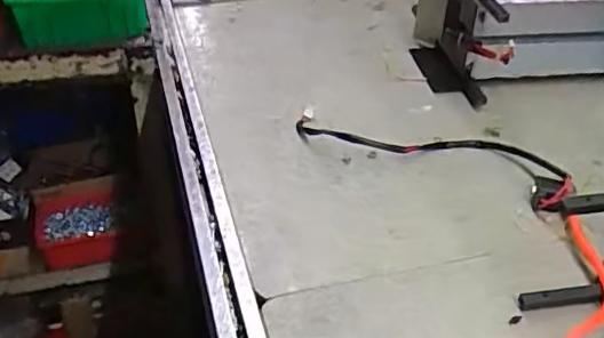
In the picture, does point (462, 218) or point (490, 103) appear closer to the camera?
point (462, 218)

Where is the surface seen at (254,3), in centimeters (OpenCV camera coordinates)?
(-7.5, -26.0, 99.9)

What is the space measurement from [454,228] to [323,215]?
0.433ft

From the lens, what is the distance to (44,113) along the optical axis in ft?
3.84

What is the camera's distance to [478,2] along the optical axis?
30.62 inches

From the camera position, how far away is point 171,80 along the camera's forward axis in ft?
2.66

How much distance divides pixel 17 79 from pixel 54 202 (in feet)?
1.20

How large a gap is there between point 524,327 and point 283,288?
21.2 cm

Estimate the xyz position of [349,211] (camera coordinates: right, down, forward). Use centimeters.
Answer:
(4.9, 4.4, 65.4)

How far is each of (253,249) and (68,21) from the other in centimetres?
45.5

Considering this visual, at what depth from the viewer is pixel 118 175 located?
113.8 cm

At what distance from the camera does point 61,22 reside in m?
0.85

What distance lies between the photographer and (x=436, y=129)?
0.76 m

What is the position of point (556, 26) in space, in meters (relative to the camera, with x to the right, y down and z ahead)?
(0.329, -0.184, 0.822)

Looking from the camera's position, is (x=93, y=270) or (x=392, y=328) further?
(x=93, y=270)

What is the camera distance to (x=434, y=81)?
866mm

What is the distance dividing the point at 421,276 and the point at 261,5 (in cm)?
56.8

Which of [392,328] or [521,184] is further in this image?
[521,184]

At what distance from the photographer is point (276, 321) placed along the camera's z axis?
0.55 m

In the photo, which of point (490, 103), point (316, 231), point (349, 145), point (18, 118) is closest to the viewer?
point (316, 231)

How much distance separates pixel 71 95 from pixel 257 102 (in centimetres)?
49.0

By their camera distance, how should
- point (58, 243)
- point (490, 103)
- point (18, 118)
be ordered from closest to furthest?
point (490, 103)
point (58, 243)
point (18, 118)

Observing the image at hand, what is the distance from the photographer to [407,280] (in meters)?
0.58
